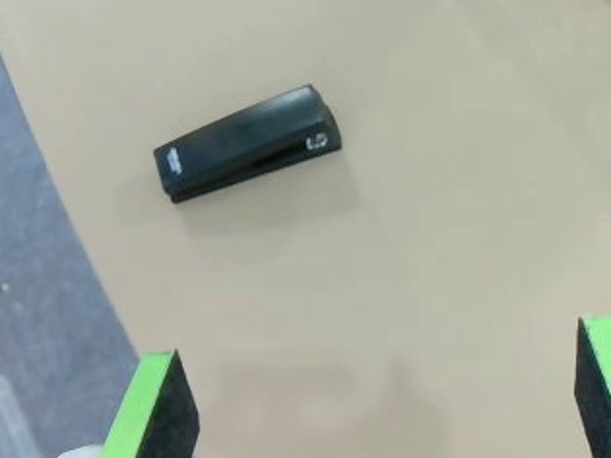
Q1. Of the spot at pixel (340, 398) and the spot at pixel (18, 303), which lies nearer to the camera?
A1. spot at pixel (340, 398)

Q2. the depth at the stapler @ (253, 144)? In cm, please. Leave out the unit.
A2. 42.9

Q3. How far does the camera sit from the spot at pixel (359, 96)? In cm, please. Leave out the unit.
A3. 47.5

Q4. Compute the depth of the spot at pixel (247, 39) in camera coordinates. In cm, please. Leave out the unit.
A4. 49.0

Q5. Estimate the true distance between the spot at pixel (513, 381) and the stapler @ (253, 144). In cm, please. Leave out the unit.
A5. 22.2

